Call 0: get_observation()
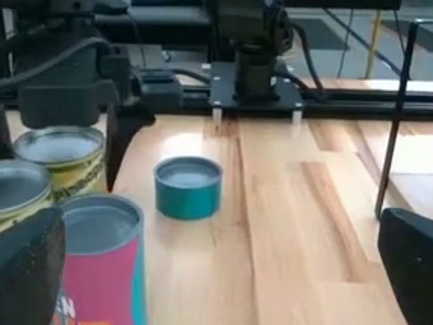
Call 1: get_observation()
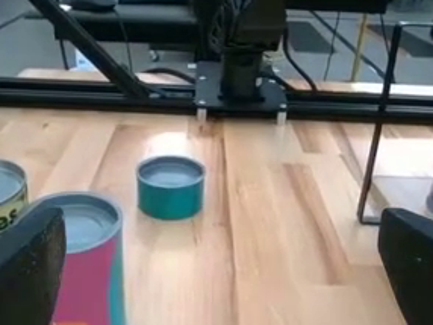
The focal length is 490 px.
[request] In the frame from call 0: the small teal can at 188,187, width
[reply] 6.1 cm
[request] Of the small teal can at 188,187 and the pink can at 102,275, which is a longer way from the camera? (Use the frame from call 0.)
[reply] The small teal can
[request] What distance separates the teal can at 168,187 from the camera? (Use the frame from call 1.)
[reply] 43.2 cm
